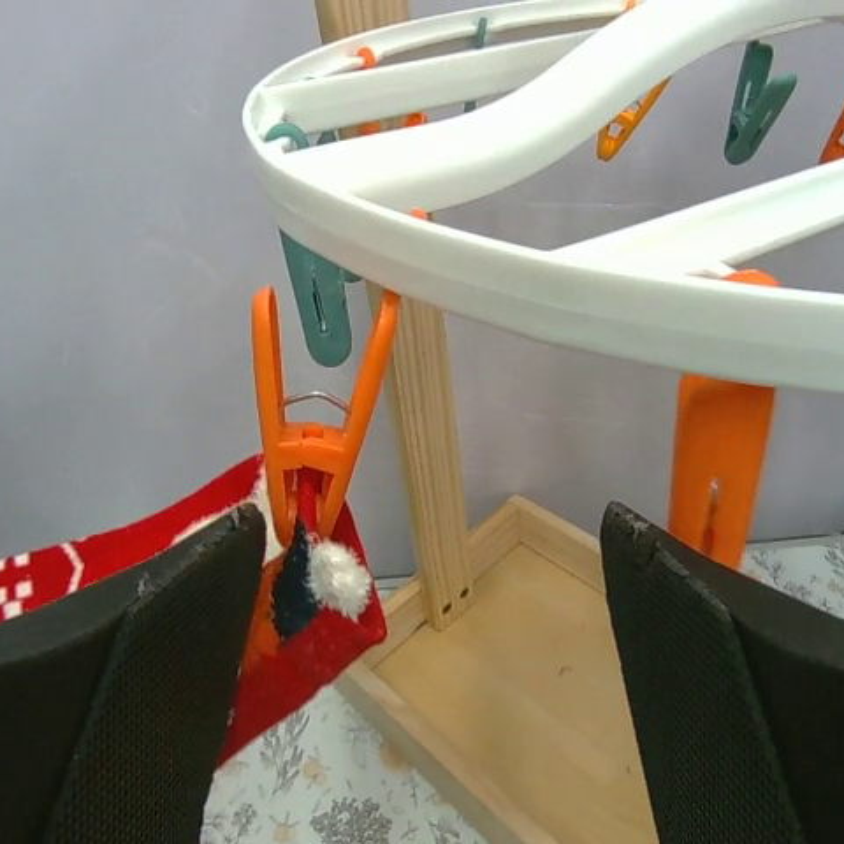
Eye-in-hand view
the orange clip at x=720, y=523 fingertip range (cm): 6.6
